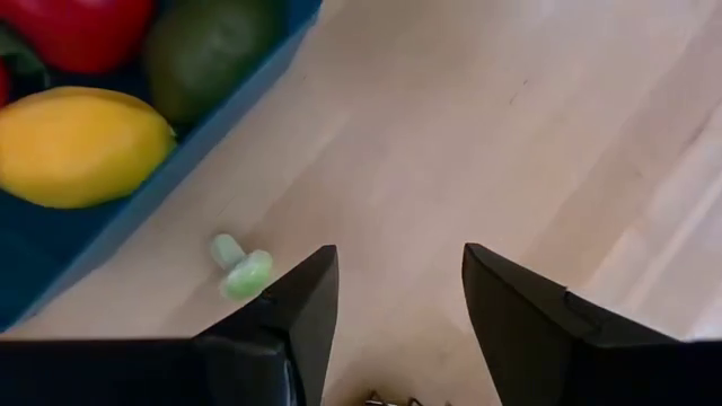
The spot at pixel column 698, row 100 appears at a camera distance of 26.7 centimeters.
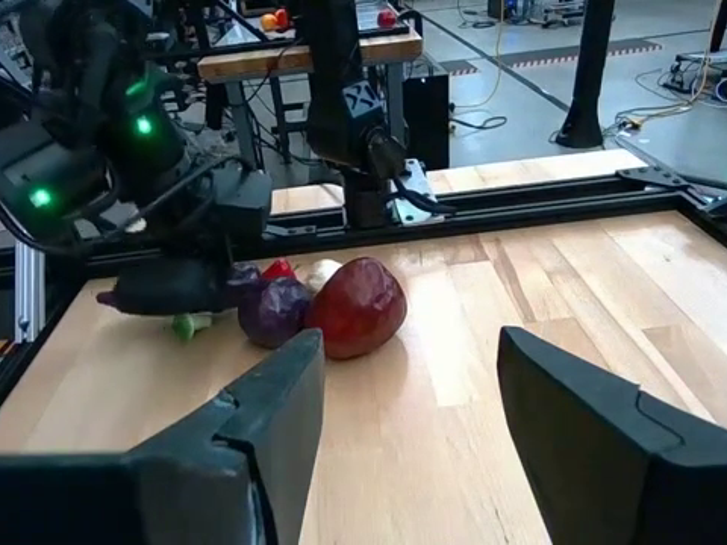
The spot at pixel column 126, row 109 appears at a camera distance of 33.0 centimeters.
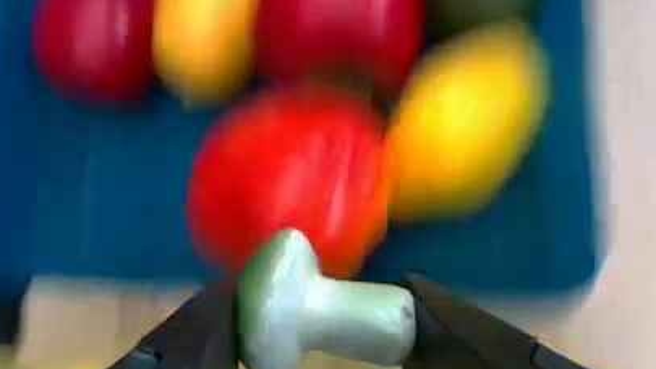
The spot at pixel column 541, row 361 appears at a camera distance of 7.0 centimeters.
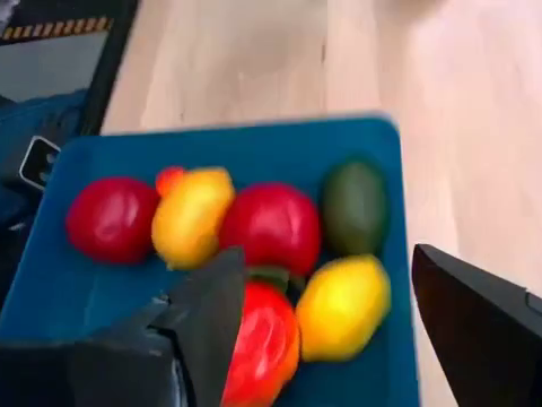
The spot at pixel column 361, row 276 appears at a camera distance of 21.2 centimeters.
